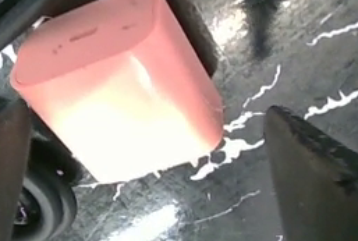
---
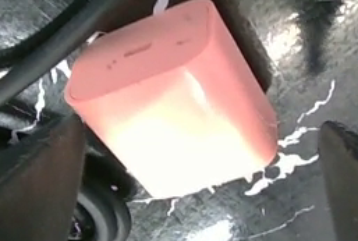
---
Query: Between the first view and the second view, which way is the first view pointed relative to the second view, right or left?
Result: Right.
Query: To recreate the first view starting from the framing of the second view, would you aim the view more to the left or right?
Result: Right.
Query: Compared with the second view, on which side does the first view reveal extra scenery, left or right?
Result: Right.
